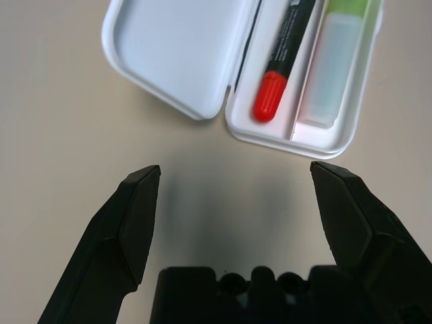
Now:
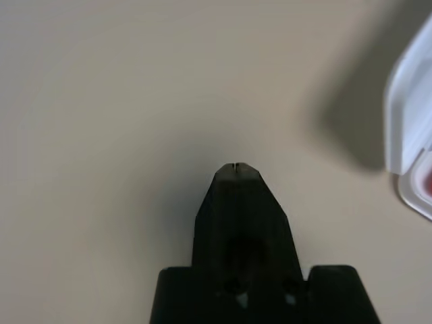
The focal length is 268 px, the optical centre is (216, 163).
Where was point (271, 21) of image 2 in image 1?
[80, 17]
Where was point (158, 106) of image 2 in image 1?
[2, 136]
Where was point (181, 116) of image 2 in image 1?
[25, 138]
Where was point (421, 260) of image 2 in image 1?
[253, 184]
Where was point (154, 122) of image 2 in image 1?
[4, 152]
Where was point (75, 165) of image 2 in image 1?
out of view
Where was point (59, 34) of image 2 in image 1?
out of view
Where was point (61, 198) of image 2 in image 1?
out of view
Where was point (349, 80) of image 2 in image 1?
hidden
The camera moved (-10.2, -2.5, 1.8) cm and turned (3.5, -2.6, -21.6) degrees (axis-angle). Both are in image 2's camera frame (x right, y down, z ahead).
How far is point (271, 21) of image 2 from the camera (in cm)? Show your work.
Same point in image 1: (80, 17)
Lens distortion: small
With the camera's turn undone = (80, 17) rotated by (-3.5, 2.6, 21.6) degrees = (156, 4)
Disparity in x = 156 - 271 = -115 px
Pixels from centre = 156 - 216 = -60 px
Depth = (focal length × move right - pixels from centre × move ahead) / disparity = (268 × (-10.2) - (-60) × 1.8) / (-115) = (-2733.6 - (-108)) / (-115) = -2625.6 / (-115) = 22.8 cm
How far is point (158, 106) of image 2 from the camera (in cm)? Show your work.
Same point in image 1: (2, 136)
Lens distortion: small
With the camera's turn undone = (2, 136) rotated by (-3.5, 2.6, 21.6) degrees = (44, 82)
Disparity in x = 44 - 158 = -114 px
Pixels from centre = 44 - 216 = -172 px
Depth = (focal length × move right - pixels from centre × move ahead) / disparity = (268 × (-10.2) - (-172) × 1.8) / (-114) = (-2733.6 - (-309.6)) / (-114) = -2424 / (-114) = 21.3 cm
